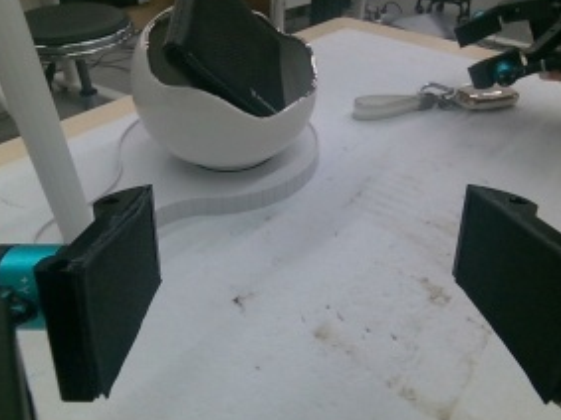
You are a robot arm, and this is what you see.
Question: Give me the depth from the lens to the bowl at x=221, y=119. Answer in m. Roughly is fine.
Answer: Approximately 0.27m

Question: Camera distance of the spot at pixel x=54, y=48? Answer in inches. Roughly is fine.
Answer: Approximately 39in

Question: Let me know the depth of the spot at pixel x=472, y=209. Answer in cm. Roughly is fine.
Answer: Approximately 10cm

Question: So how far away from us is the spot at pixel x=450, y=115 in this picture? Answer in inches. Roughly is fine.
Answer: Approximately 17in

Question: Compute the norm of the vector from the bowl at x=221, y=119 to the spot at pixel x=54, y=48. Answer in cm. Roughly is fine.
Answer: Approximately 92cm

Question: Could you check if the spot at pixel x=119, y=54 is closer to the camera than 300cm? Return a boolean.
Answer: True

